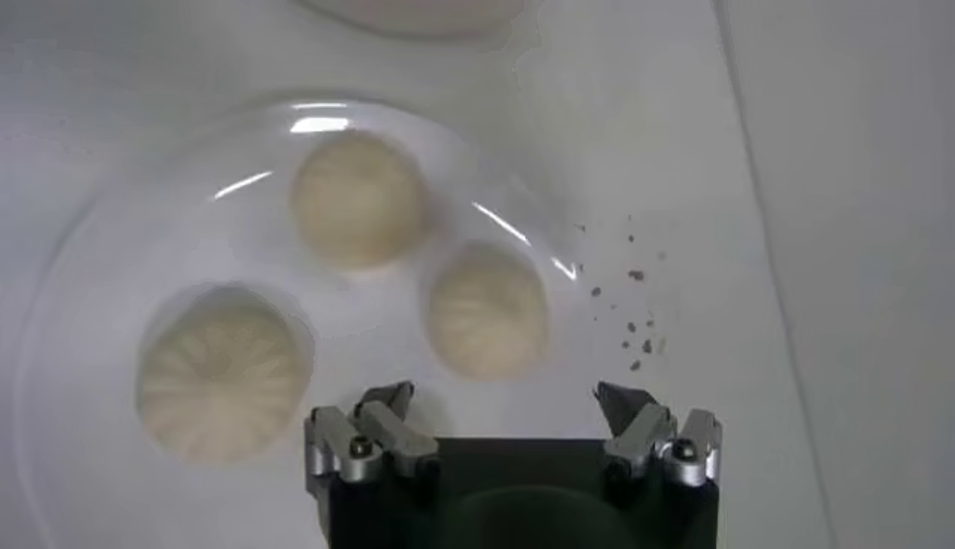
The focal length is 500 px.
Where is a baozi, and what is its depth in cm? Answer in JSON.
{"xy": [485, 309], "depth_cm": 33.6}
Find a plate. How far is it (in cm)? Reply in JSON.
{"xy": [88, 254], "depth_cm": 25.3}
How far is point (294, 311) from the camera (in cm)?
29.7
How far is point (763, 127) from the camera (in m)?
0.454
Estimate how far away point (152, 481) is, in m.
0.258
